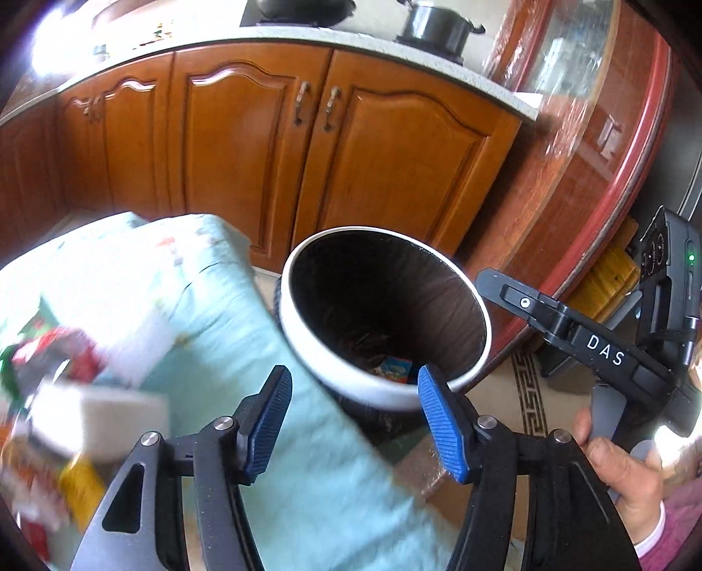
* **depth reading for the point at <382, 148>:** 52.8 centimetres
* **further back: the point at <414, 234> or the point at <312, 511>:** the point at <414, 234>
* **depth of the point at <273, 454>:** 13.5 centimetres
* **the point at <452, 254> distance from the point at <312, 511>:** 69.4 centimetres
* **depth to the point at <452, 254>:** 69.8 centimetres
